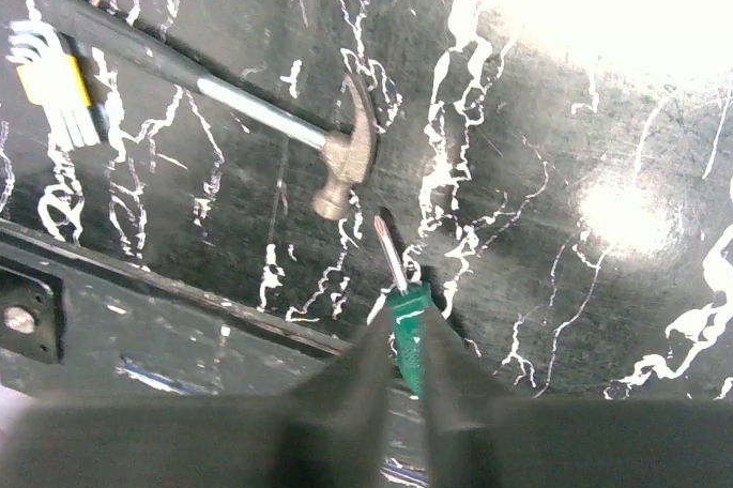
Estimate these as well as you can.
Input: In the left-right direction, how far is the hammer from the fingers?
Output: left by 27 millimeters
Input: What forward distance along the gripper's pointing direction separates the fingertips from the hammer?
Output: 86 millimeters
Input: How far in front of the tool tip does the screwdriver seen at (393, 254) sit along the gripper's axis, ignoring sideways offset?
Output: 71 millimeters
